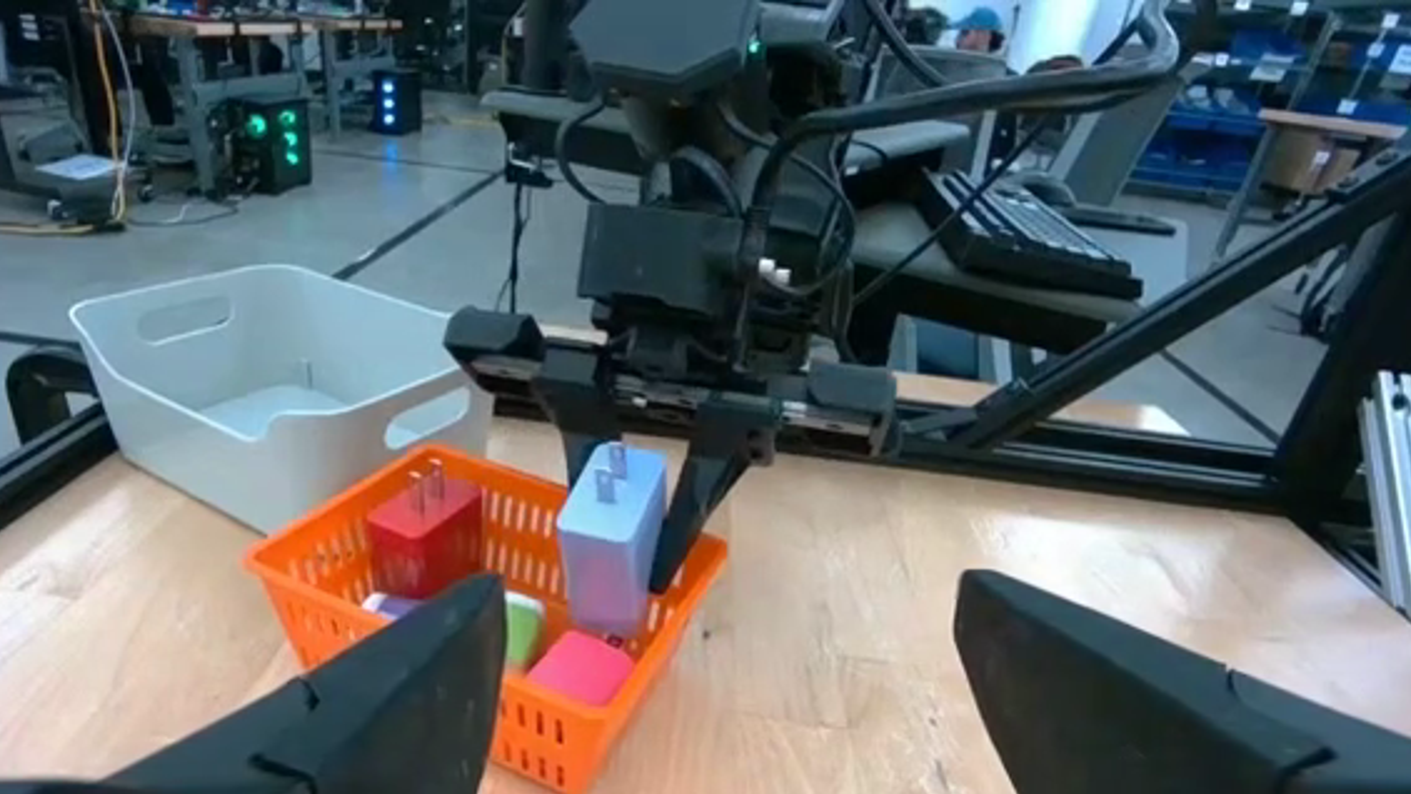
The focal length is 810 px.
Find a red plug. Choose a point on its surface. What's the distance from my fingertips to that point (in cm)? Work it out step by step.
Where the fingertips would meet: pixel (728, 599), depth ≈ 11.0 cm
Red plug: pixel (423, 525), depth ≈ 32.2 cm
Ahead = object depth - fingertip depth = 32.2 - 11.0 = 21.2 cm
Right of the fingertips ≈ -10.2 cm
Down from the fingertips ≈ 0.8 cm
Straight-line distance = sqrt(ahead^2 + right^2 + down^2) = sqrt(21.2^2 + (-10.2)^2 + 0.8^2) = 23.5 cm
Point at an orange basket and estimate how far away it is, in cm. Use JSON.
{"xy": [555, 735], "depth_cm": 26.4}
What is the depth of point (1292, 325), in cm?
391.8
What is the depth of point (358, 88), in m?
5.506
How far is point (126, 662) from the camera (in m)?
0.314
